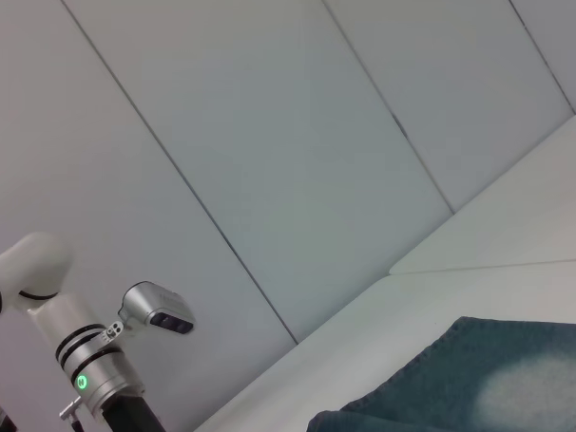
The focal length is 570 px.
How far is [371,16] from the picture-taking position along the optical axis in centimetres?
105.4

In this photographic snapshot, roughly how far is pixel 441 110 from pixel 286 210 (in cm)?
37.0

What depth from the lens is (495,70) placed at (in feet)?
3.74

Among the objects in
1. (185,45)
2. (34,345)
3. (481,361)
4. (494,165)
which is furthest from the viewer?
(494,165)

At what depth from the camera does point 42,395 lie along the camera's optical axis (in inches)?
32.56

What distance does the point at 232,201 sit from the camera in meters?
0.94

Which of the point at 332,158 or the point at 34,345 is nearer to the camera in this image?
the point at 34,345

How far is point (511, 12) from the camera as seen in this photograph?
1165mm

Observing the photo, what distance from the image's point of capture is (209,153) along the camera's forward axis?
3.077 feet

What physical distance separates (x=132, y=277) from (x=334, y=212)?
35.3cm

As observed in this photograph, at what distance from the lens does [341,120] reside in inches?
40.18

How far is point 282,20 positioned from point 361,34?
0.15 meters

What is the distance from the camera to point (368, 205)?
1.03m

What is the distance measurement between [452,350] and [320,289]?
0.40 meters

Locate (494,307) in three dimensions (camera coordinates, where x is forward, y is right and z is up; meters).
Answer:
(0.647, 0.233, -0.103)

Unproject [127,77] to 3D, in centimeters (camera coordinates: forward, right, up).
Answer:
(90.3, -24.7, 21.5)

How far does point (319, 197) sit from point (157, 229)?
0.28 m

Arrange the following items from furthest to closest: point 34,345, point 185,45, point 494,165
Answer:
1. point 494,165
2. point 185,45
3. point 34,345

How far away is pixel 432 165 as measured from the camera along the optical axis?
1.08 metres

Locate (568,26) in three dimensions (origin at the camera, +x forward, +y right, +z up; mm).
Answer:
(1115, 543, 368)

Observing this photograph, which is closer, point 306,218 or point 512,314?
point 512,314

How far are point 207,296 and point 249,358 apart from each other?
0.402 ft
